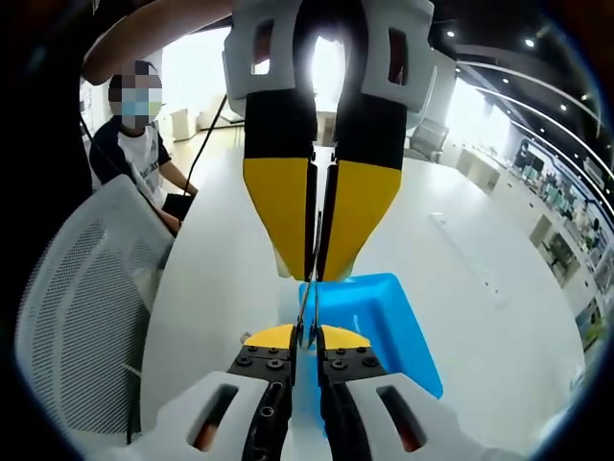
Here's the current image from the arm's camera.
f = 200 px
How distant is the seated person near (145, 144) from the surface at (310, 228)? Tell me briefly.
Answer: The distance is about 0.853 meters.
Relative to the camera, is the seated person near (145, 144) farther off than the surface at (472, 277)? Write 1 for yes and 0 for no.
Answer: 1
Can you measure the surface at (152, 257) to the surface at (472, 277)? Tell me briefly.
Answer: I'd say 0.585 meters.
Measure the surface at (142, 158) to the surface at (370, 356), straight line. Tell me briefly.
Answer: Around 0.881 meters.
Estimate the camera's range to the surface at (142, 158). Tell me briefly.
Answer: Close to 0.539 meters.
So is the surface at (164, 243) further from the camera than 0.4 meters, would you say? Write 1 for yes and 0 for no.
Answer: 0
